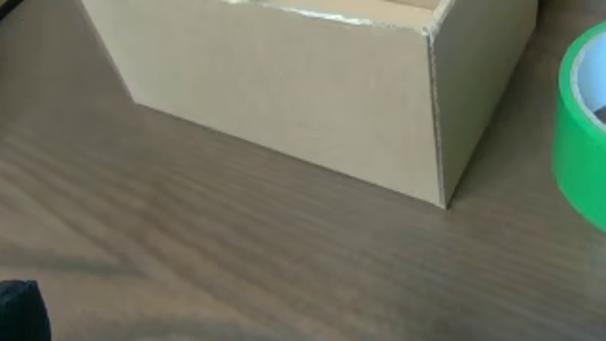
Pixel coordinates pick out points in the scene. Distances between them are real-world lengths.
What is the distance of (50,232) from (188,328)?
9.6 centimetres

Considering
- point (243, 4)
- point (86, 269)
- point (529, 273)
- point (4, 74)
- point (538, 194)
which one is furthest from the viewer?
point (4, 74)

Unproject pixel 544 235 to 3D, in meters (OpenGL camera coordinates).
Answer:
(0.098, -0.026, -0.250)

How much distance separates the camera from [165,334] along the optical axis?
26.0 centimetres

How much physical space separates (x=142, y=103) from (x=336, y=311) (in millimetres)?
169

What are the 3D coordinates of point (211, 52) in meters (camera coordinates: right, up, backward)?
(-0.039, 0.051, -0.263)

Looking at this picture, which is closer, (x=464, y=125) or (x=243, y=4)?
(x=243, y=4)

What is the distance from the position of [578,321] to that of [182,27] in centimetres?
19.3

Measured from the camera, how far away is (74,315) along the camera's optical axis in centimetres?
27.6

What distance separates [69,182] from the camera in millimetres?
326

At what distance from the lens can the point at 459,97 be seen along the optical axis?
9.44 inches

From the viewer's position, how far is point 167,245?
288 millimetres

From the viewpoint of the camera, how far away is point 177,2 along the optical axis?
0.24 metres

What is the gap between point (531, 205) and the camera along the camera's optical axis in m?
0.26

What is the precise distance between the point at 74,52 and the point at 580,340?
334 millimetres

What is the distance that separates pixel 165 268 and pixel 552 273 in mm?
162

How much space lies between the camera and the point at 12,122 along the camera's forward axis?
36.7 cm

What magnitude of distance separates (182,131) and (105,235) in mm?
67

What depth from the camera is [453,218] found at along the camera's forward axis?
264mm

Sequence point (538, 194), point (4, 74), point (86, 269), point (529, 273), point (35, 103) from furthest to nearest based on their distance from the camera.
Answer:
point (4, 74), point (35, 103), point (86, 269), point (538, 194), point (529, 273)

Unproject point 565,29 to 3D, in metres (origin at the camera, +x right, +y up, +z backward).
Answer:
(0.142, 0.076, -0.320)

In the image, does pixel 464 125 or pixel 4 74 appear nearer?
pixel 464 125

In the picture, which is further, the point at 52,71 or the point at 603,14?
the point at 52,71
